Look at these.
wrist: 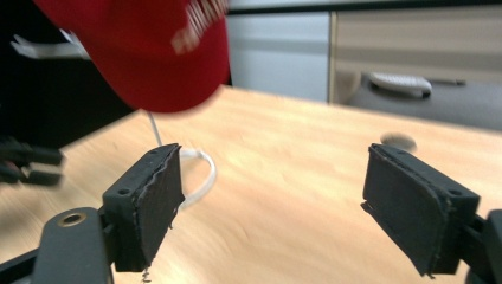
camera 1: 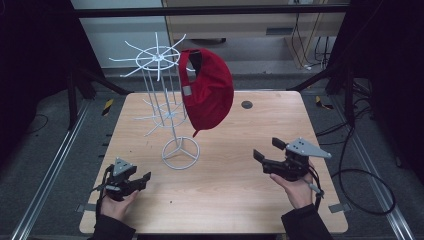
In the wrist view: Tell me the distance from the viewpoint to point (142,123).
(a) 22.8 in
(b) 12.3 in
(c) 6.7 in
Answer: a
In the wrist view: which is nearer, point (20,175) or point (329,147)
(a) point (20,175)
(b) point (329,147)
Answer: a
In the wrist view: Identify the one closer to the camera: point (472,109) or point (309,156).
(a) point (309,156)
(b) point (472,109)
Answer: a
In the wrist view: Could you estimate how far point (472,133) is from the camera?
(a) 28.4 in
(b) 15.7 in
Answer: b
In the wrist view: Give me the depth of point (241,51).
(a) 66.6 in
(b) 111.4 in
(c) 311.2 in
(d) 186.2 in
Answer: a
